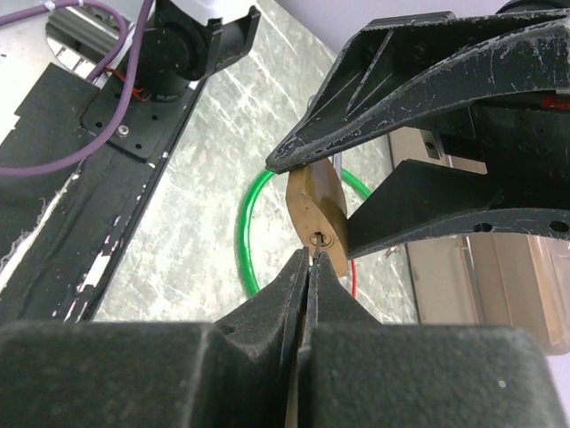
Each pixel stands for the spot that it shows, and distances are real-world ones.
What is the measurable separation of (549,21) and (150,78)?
0.373 m

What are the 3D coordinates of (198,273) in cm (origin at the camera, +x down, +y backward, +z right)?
(6.4, -42.7, -9.2)

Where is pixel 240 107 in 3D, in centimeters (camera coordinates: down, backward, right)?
(-14.0, -51.6, -5.8)

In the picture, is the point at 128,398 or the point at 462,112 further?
the point at 462,112

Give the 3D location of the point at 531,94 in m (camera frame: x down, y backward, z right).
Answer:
(-0.048, -0.145, 0.099)

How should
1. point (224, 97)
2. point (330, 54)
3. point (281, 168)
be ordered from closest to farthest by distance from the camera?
point (281, 168) → point (224, 97) → point (330, 54)

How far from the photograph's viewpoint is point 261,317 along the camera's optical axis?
8.4 centimetres

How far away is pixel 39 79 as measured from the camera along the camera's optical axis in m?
0.385

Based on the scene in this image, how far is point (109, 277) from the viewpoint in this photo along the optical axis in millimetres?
379

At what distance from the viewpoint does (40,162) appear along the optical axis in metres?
0.368

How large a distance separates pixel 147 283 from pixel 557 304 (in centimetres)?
49.2

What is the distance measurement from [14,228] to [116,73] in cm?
18.2

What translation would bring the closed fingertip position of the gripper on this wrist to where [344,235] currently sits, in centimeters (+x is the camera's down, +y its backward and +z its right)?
(-0.7, -3.9, 1.9)

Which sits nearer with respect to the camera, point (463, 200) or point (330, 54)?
point (463, 200)

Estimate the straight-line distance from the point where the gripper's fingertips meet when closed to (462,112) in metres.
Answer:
0.099

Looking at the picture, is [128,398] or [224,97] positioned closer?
[128,398]

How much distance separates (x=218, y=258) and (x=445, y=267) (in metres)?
0.335

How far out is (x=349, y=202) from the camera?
0.586 metres

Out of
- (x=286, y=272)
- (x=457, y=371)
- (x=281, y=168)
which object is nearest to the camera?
(x=457, y=371)

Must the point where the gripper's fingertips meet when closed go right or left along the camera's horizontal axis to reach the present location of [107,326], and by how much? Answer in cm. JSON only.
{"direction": "left", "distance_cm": 2.6}

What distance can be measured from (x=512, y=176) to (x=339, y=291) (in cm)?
12.3

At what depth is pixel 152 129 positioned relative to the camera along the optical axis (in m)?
0.430

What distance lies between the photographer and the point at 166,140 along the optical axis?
443 mm

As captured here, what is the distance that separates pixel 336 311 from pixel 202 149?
41.0 centimetres

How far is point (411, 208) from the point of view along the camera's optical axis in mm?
193

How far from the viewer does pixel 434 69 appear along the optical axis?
13.3cm

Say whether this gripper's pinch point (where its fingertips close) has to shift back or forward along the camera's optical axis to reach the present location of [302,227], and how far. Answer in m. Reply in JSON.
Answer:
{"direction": "forward", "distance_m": 0.021}
